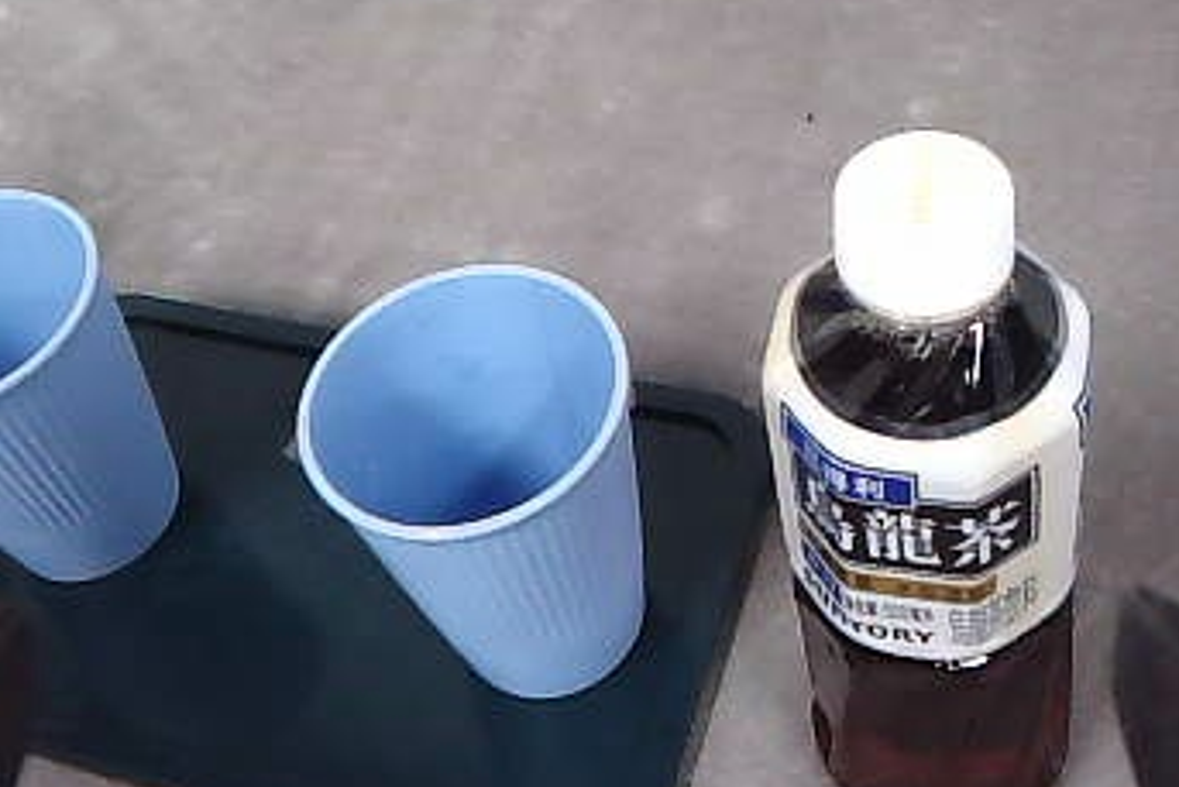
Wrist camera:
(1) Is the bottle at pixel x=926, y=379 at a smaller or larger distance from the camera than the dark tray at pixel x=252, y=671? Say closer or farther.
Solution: closer
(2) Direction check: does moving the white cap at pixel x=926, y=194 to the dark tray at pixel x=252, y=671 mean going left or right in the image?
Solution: left
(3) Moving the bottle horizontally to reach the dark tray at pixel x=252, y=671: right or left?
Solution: left
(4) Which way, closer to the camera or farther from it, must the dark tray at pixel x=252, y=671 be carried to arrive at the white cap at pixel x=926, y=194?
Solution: closer
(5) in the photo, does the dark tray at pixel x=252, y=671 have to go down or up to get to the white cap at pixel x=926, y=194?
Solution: up
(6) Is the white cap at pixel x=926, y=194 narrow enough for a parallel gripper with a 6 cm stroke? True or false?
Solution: true
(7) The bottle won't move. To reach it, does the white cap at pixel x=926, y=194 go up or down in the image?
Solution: down
